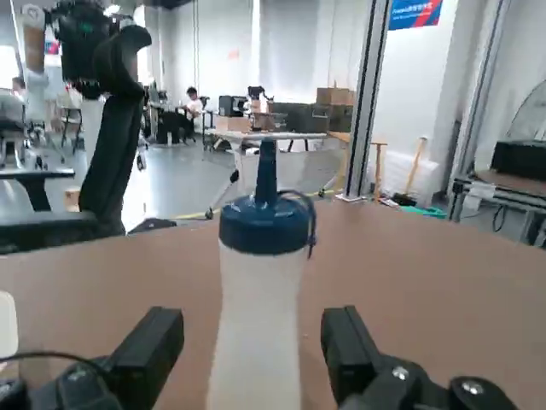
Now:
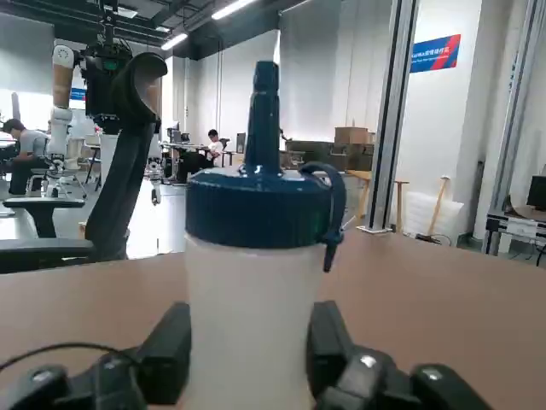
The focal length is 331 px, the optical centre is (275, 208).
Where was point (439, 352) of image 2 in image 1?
[392, 300]
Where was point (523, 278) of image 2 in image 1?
[467, 240]
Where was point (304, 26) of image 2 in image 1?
out of view
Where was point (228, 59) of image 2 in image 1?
[203, 11]
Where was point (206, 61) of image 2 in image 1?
[181, 12]
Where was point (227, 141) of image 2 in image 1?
[207, 99]
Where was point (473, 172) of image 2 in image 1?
[449, 131]
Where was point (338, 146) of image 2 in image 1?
[320, 108]
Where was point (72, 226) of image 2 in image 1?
[57, 193]
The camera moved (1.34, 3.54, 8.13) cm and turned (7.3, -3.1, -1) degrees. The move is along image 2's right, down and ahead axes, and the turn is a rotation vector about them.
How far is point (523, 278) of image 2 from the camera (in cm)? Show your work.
In image 1: (467, 240)
Lens distortion: small
Without the rotation = (467, 240) rotated by (-7.3, 3.1, 1) degrees = (495, 289)
Shift in x = 495 - 523 = -28 px
Pixels from centre = 495 - 275 = 220 px
Depth = (focal length * move right - pixels from centre * move ahead) / shift = (331 * 1.34 - 220 * 8.13) / (-28) = (443.54 - 1788.6) / (-28) = -1345.06 / (-28) = 48.0 cm
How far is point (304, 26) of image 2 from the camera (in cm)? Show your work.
In image 1: out of view, so can't triangulate
Depth ≈ 503.2 cm
